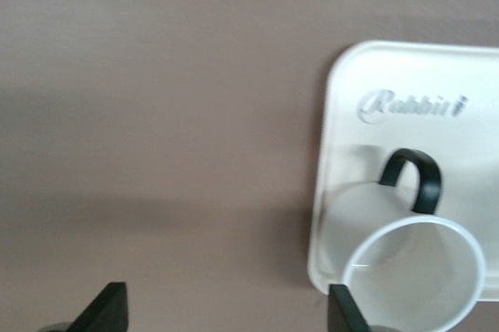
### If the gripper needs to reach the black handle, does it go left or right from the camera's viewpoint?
right

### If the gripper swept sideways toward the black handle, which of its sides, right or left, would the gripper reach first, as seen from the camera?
left

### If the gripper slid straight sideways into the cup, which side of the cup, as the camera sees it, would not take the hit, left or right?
right

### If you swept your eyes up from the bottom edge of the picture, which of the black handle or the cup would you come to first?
the cup

